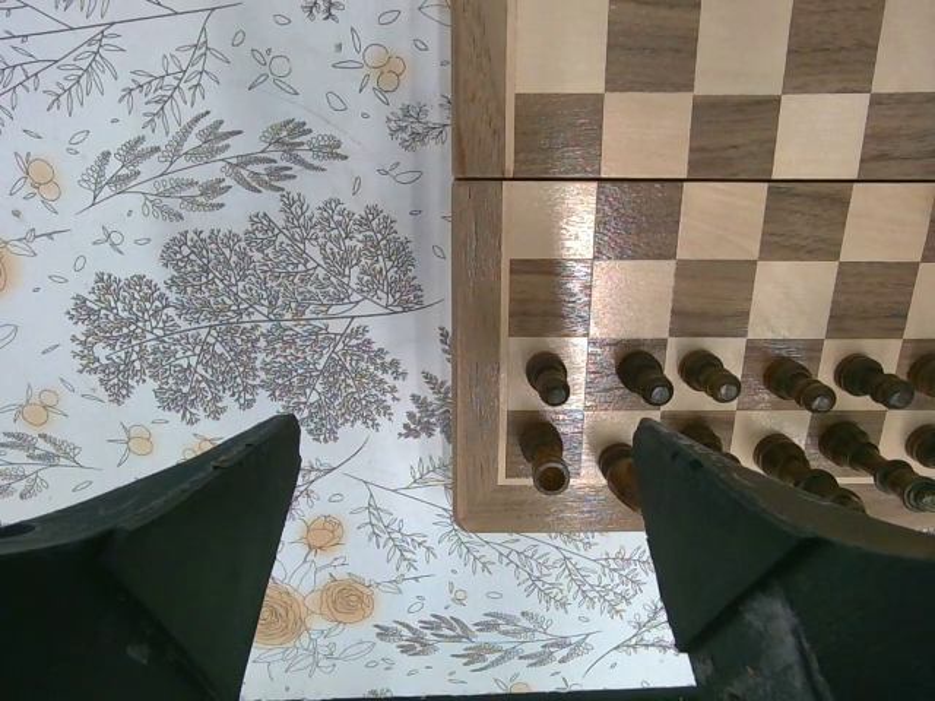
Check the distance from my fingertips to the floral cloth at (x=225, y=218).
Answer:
148 mm
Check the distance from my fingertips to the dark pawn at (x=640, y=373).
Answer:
88 mm
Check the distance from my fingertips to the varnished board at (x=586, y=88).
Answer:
127 mm
